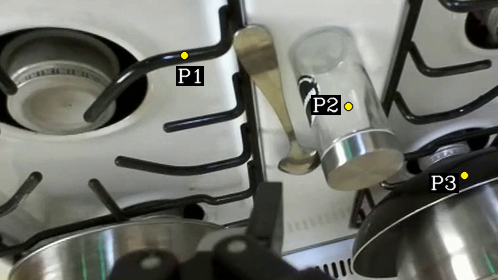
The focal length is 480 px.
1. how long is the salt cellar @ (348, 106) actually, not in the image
About 10.1 cm
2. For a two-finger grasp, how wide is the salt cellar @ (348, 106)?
About 4.4 cm
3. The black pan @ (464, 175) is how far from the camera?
About 40.6 cm
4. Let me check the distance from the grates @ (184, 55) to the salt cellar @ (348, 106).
About 9.4 cm
